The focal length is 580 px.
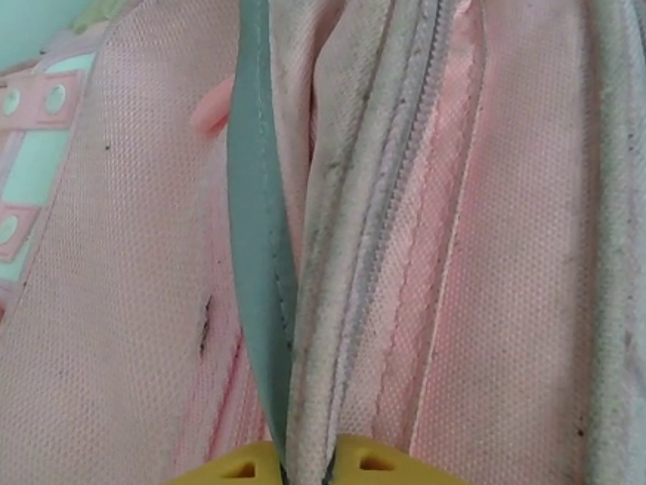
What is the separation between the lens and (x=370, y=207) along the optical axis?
9.7cm

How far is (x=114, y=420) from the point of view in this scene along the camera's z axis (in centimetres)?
16.6

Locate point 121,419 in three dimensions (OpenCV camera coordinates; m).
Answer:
(-0.059, 0.052, 0.165)

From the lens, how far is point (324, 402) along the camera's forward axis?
8.3 cm

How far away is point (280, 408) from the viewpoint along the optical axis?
9.2 centimetres

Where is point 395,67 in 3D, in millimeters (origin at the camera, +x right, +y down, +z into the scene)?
(13, -32, 107)

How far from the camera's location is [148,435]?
160 mm

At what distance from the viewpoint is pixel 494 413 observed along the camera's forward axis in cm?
11.2

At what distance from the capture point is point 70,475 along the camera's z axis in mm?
162

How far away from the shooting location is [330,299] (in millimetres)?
89

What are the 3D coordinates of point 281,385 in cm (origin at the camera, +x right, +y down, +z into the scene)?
(-0.7, 2.3, 9.4)

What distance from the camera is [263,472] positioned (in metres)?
0.078
